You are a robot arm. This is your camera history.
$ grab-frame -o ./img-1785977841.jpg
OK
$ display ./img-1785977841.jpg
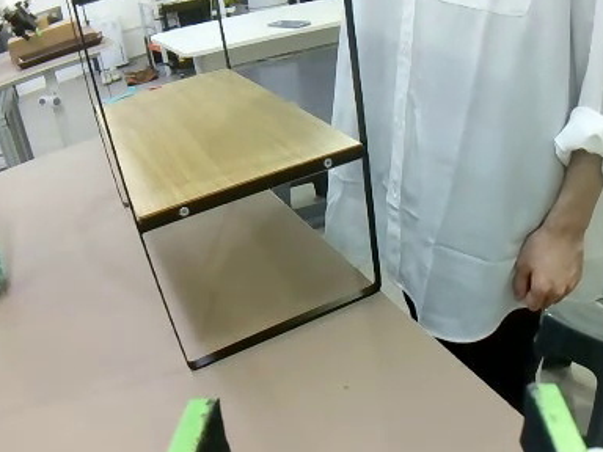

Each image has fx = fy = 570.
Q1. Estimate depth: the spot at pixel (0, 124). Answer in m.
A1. 2.112

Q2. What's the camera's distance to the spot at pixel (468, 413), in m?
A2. 0.414

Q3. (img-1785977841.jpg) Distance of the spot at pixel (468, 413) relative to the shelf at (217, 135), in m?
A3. 0.354

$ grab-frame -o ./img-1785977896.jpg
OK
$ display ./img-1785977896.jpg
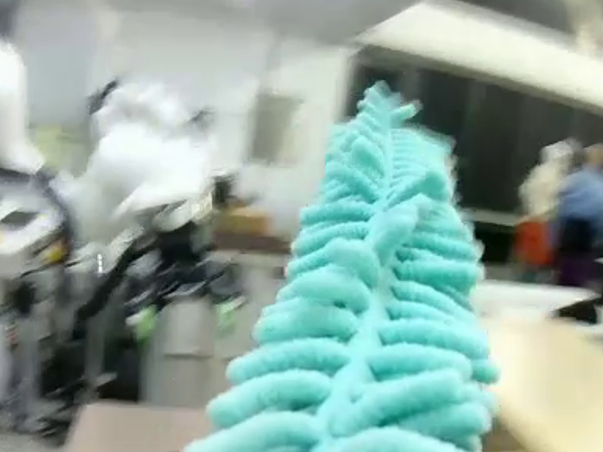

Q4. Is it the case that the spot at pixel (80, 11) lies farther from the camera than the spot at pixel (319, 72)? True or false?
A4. false

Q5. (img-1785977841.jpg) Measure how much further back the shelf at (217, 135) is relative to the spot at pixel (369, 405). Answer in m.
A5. 0.121

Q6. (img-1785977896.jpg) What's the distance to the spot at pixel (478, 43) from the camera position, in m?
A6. 6.155

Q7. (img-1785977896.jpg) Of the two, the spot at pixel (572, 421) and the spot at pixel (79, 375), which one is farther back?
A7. spot at pixel (79, 375)

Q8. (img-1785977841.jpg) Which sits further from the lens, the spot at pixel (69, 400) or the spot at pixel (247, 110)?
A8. spot at pixel (247, 110)

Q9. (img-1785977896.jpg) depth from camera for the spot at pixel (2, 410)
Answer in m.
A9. 2.122

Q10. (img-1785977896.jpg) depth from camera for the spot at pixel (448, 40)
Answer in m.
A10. 6.172

